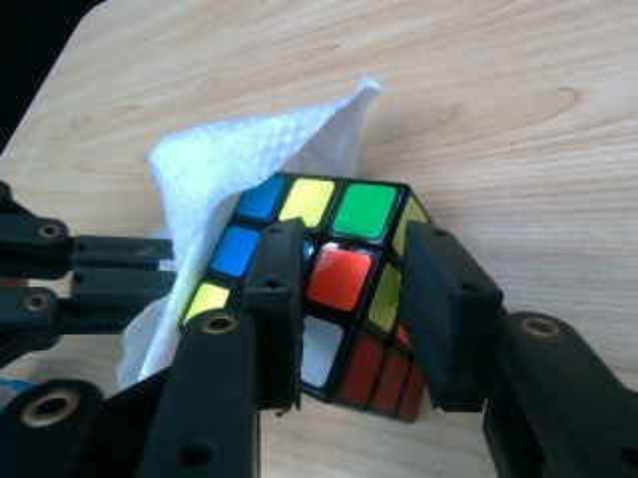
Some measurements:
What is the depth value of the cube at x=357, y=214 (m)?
0.10 meters, roughly.
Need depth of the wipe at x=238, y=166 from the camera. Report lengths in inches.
I'd estimate 5 inches.
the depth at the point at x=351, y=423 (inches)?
It's 6 inches away.
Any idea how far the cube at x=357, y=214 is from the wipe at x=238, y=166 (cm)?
Roughly 4 centimeters in a straight line.
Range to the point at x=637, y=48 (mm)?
Estimated at 153 millimeters.
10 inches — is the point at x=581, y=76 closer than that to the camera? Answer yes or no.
yes
